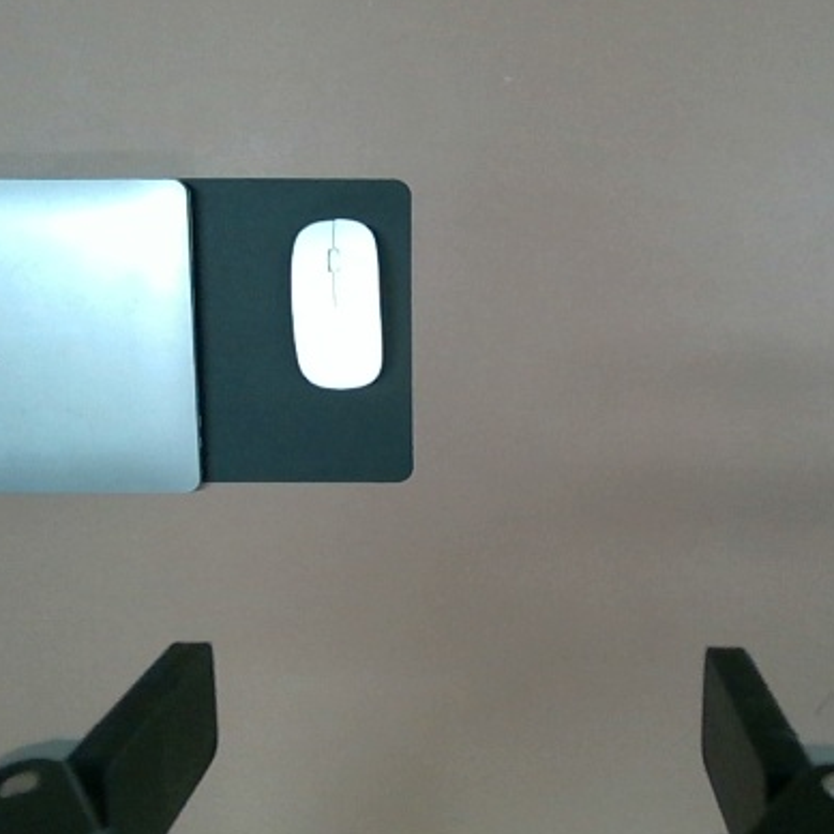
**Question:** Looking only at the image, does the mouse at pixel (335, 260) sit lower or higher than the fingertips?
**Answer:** Higher.

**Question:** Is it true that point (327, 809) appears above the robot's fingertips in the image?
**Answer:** No.

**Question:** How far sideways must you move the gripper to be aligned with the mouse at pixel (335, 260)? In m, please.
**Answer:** 0.107 m left.

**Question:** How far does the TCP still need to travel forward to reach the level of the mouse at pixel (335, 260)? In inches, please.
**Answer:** 15.7 in.

